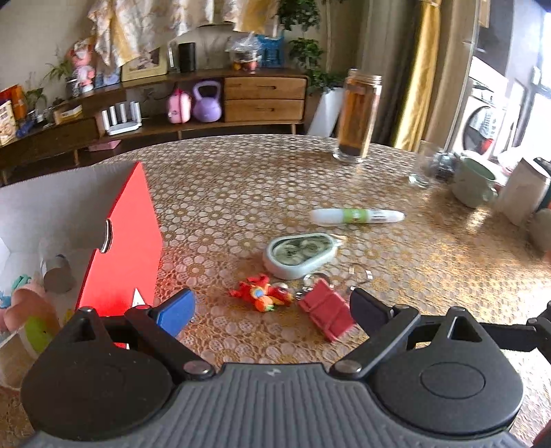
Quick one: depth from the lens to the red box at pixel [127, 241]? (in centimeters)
17.7 cm
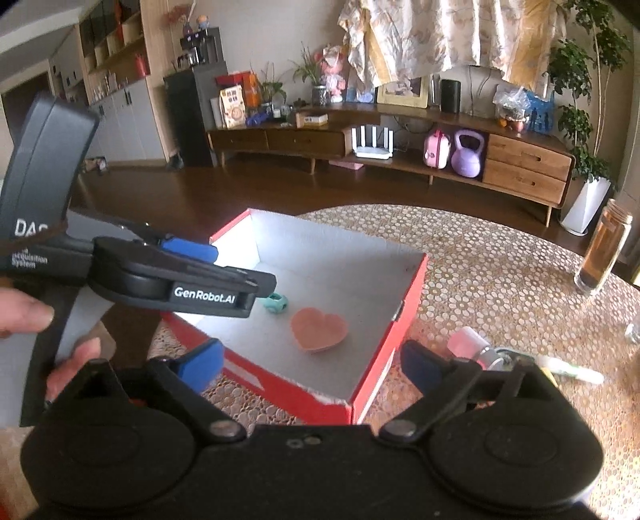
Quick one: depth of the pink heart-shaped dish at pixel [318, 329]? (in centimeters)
36.6 cm
